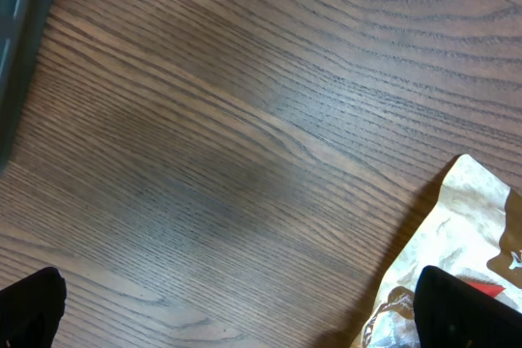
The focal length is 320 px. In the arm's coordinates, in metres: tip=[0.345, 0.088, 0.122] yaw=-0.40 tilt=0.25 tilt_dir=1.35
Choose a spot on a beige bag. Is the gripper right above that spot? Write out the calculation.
Beige bag: at (474, 240)
Where the gripper would land: (237, 186)
Gap right in the picture ≈ 0.147 m
Gap up in the picture ≈ -0.024 m
Picture right, in the arm's axes = (cos(yaw), sin(yaw)) = (cos(-0.40), sin(-0.40)) = (0.921, -0.389)
Picture up, in the arm's axes = (-sin(yaw), cos(yaw)) = (0.389, 0.921)
Move = gap right * picture right + gap up * picture up = 0.147 * (0.921, -0.389) + (-0.024) * (0.389, 0.921) = (0.126, -0.079) m
Goal = tip + move = (0.345, 0.088) + (0.126, -0.079) = (0.471, 0.009) m
Length of the move = sqrt(0.126^2 + (-0.079)^2) = 0.149 m
Lined up (within 0.02 m)? 0.149 >= 0.02, so no
